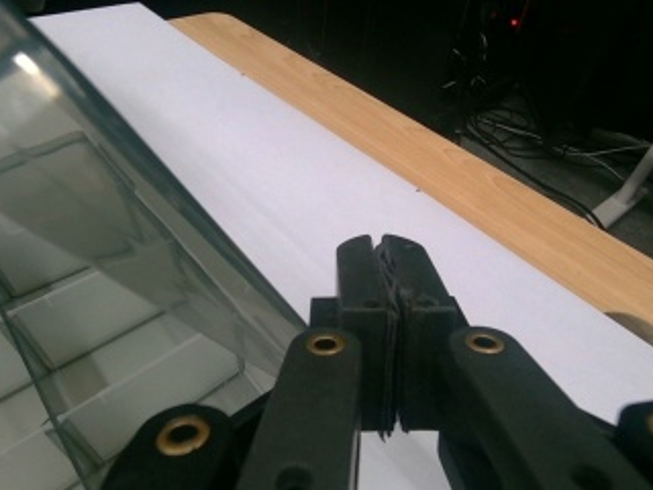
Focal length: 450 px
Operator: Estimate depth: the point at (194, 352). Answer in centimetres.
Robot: 15.8cm
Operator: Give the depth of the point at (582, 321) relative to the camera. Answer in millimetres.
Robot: 229mm
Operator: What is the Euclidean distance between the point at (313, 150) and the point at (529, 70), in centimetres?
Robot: 161.2cm
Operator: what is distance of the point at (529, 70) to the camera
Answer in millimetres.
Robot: 1616mm
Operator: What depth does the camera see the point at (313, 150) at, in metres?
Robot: 0.318m
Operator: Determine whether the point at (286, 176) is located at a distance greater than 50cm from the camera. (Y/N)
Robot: N
